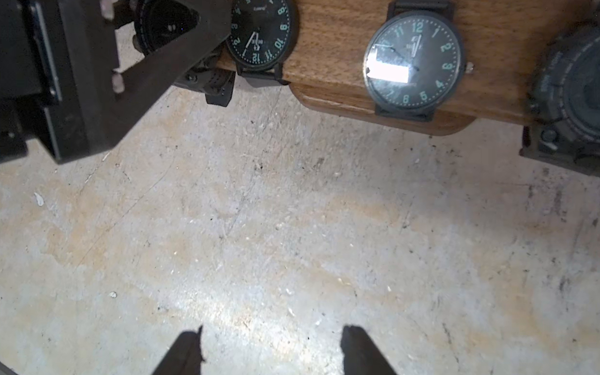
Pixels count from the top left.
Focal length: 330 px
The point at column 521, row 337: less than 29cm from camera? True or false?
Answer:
True.
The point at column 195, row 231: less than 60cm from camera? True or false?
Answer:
True.
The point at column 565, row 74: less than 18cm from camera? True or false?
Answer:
True.
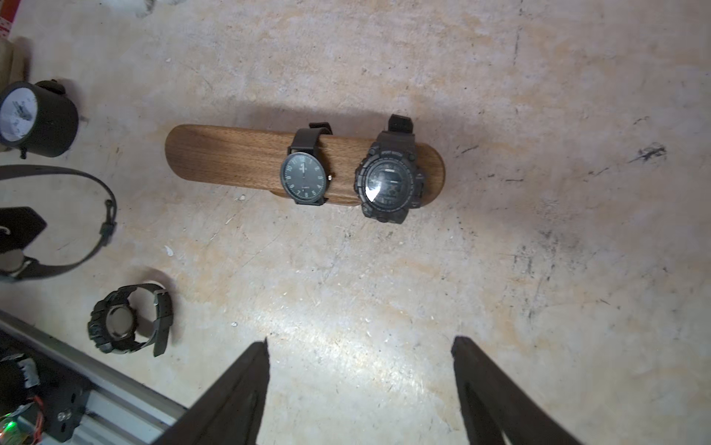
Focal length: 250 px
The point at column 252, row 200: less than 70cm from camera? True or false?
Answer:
True.
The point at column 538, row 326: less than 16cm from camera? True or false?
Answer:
False.
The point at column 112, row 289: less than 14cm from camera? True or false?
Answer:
False.
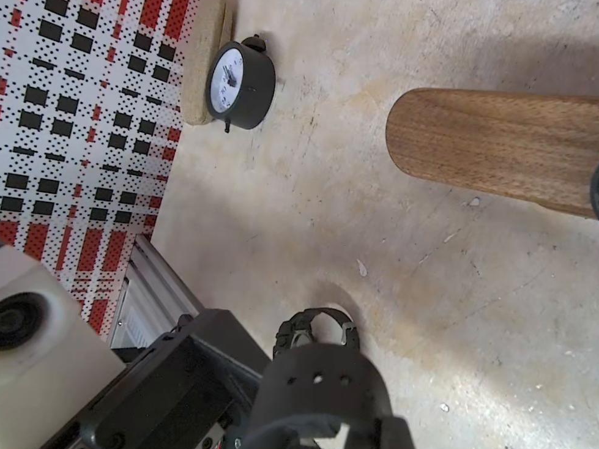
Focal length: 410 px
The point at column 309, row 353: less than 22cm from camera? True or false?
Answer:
True.
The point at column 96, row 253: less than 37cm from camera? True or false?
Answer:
False.
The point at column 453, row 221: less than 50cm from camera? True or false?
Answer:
True.
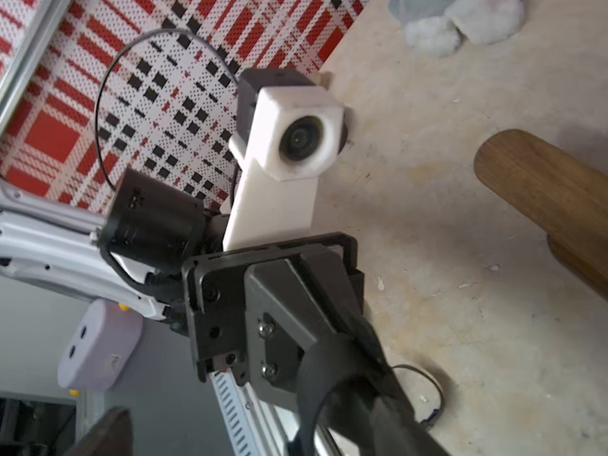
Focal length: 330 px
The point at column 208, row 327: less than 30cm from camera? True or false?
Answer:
True.
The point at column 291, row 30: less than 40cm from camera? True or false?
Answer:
False.
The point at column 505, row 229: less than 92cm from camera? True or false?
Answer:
True.
